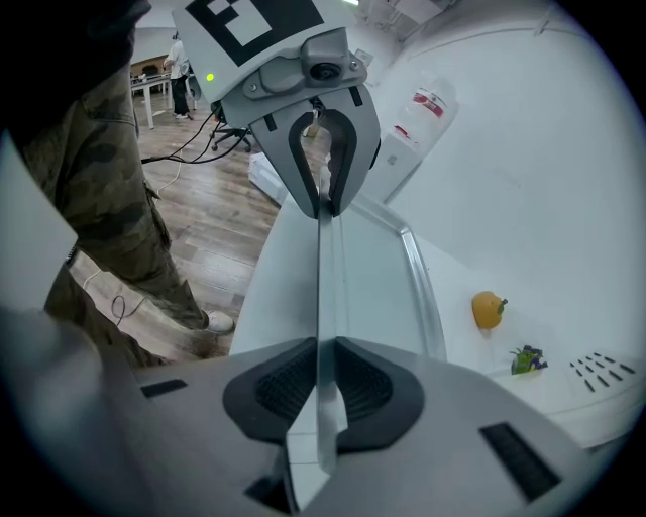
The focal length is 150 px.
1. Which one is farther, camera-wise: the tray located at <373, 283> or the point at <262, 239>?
point at <262, 239>
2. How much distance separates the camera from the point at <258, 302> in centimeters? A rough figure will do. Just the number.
13
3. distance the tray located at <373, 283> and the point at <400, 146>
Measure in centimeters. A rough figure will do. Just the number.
97
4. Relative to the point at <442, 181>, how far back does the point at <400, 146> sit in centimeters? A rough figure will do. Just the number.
12
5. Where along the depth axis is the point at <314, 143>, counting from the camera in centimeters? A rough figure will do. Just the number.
212
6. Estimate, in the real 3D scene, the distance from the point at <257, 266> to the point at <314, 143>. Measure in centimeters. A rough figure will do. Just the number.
276
